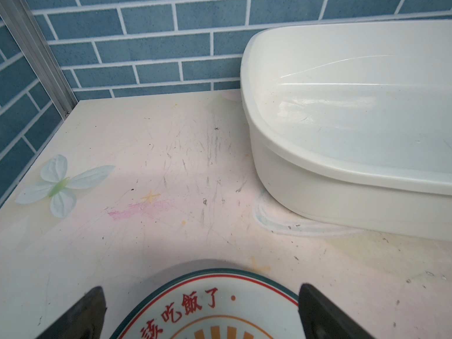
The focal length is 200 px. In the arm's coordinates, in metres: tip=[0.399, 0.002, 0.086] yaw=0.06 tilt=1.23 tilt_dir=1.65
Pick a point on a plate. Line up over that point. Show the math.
Plate: at (218, 303)
Spot straight below the gripper: (202, 323)
Error right in the picture: about 0.013 m
Error up in the picture: about 0.012 m
Picture right, in the arm's axes = (cos(yaw), sin(yaw)) = (cos(0.06), sin(0.06)) = (0.998, 0.060)
Picture up, in the arm's axes = (-sin(yaw), cos(yaw)) = (-0.060, 0.998)
Move = error right * picture right + error up * picture up = 0.013 * (0.998, 0.060) + 0.012 * (-0.060, 0.998) = (0.012, 0.013) m
New position = tip + move = (0.399, 0.002) + (0.012, 0.013) = (0.411, 0.015) m
Distance to move = sqrt(0.012^2 + 0.013^2) = 0.018 m
Lined up before the move (within 0.02 m)? 0.018 < 0.02, so yes
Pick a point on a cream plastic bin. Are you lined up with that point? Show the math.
Cream plastic bin: at (367, 99)
Spot straight below the gripper: (202, 323)
Error right in the picture: about 0.275 m
Error up in the picture: about 0.278 m
Picture right, in the arm's axes = (cos(yaw), sin(yaw)) = (cos(0.06), sin(0.06)) = (0.998, 0.060)
Picture up, in the arm's axes = (-sin(yaw), cos(yaw)) = (-0.060, 0.998)
Move = error right * picture right + error up * picture up = 0.275 * (0.998, 0.060) + 0.278 * (-0.060, 0.998) = (0.258, 0.294) m
New position = tip + move = (0.399, 0.002) + (0.258, 0.294) = (0.657, 0.296) m
Distance to move = sqrt(0.258^2 + 0.294^2) = 0.391 m
Lined up (within 0.02 m)? 0.391 >= 0.02, so no
